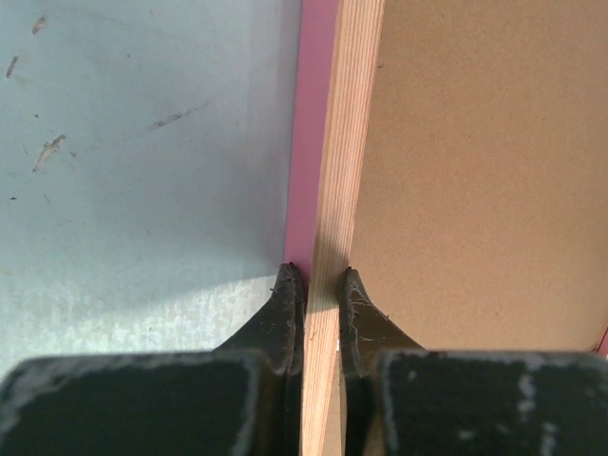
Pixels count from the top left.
In this image, the depth of the point at (x=462, y=19) is roughly 0.145 metres.
The scene depth at the point at (x=35, y=275) is 0.116 metres.
The straight-line distance between the point at (x=519, y=288) and the point at (x=142, y=236) is 0.216 metres.
The point at (x=146, y=179) appears at a camera distance of 0.120 metres.
The image puts the point at (x=142, y=236) at a depth of 0.126 metres.
Measured point to point, the point at (x=462, y=19) and the point at (x=559, y=244) are 0.167 metres apart.
The camera sees the point at (x=559, y=244) at a depth of 0.245 metres.
Depth comparison of the point at (x=519, y=288) and the point at (x=55, y=199): the farther is the point at (x=519, y=288).
